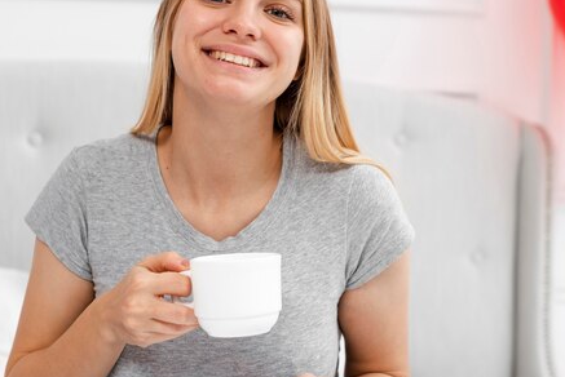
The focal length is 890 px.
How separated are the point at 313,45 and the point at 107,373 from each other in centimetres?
49

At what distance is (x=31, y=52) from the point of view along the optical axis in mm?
1773

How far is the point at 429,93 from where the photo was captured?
1972 mm

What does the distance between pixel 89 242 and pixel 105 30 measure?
0.79 metres

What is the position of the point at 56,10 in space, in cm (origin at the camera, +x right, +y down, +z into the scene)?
(-45, -35, 178)

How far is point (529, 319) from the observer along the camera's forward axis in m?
1.92

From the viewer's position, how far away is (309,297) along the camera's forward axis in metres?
1.12

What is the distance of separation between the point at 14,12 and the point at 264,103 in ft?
2.78

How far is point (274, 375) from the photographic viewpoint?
1.11 meters

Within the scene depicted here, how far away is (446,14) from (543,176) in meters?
0.43

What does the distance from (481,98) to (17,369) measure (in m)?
1.31

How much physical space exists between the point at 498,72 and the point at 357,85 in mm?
393

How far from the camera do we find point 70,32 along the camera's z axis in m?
1.79

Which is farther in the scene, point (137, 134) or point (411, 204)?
point (411, 204)

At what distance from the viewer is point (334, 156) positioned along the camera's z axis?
1177mm

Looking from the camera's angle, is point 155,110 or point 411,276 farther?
point 411,276

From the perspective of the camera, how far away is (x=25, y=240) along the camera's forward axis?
5.51ft

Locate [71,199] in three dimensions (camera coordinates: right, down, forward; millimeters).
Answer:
(-267, 14, 1139)

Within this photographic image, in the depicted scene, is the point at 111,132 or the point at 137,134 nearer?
the point at 137,134

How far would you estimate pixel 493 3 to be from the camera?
80.3 inches

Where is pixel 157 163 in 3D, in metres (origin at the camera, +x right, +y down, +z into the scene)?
(-0.16, -0.03, 1.17)
